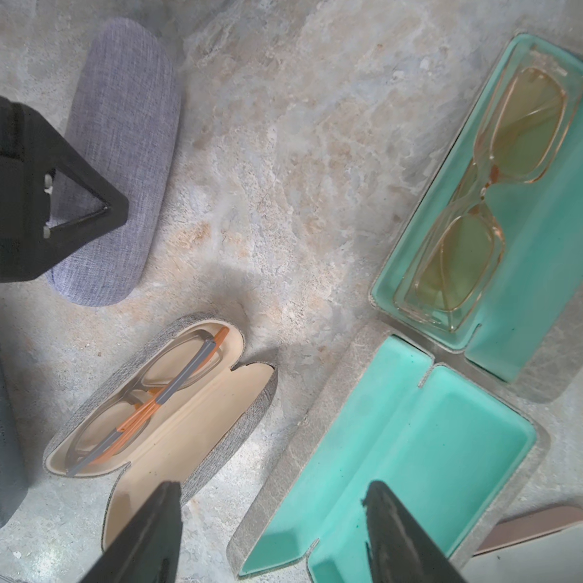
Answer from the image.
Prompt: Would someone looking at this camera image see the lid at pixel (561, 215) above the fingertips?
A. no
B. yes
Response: B. yes

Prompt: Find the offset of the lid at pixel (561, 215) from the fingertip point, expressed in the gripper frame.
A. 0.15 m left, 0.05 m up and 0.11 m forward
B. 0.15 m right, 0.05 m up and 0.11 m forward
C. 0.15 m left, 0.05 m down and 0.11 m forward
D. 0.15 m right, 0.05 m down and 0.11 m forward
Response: B. 0.15 m right, 0.05 m up and 0.11 m forward

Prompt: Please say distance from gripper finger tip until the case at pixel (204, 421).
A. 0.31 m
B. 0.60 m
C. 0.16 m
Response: C. 0.16 m

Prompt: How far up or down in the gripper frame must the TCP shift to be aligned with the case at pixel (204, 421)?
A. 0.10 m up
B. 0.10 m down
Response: B. 0.10 m down

